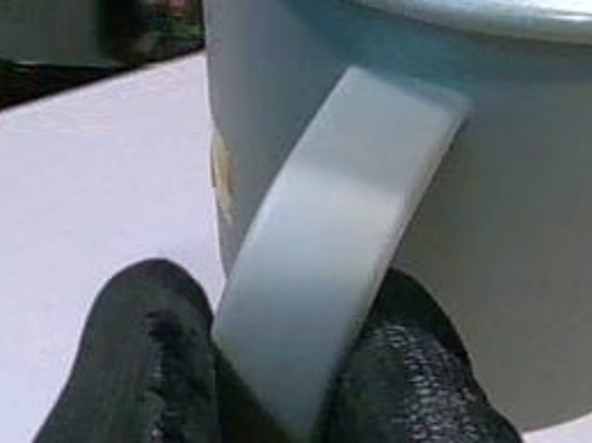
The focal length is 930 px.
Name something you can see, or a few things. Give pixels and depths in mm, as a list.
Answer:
- light blue round mug (529, 81): 82 mm

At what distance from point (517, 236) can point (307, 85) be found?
2.7 centimetres

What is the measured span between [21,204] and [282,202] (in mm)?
373

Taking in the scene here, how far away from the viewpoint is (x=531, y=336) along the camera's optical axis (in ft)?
0.394

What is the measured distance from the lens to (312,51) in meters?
0.090

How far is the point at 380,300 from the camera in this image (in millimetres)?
80

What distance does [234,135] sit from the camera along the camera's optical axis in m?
0.116

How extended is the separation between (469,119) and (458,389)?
0.090 ft

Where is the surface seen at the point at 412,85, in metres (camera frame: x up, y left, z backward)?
(0.012, -0.010, -0.084)

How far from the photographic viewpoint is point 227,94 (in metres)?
0.113

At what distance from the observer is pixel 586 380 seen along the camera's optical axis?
0.132 m

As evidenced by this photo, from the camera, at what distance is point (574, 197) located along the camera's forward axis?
0.094m

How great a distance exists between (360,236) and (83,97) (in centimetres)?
47.3

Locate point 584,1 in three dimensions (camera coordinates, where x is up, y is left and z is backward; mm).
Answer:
(18, -23, -79)

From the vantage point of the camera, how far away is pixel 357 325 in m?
0.074
